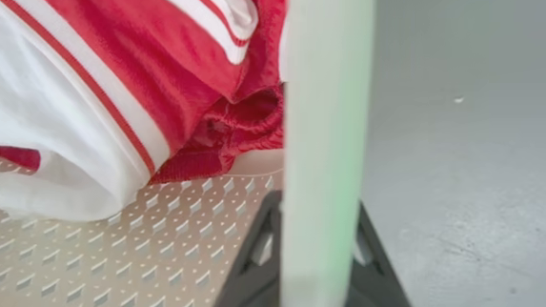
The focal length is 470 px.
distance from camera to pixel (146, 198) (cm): 24
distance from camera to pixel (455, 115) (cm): 24
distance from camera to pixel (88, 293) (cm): 20
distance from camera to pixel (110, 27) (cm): 21
